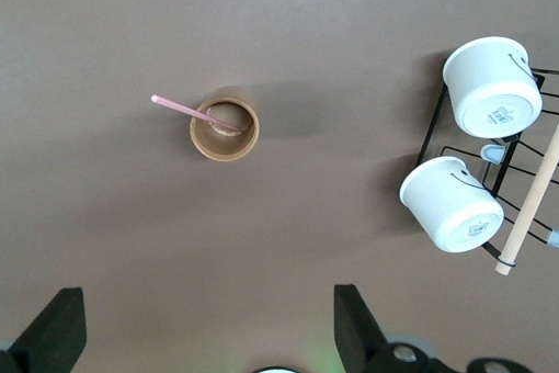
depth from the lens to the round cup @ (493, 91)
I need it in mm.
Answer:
The scene depth at the round cup @ (493, 91) is 452 millimeters.
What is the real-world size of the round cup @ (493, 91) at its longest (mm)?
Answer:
The actual length of the round cup @ (493, 91) is close to 119 millimeters.
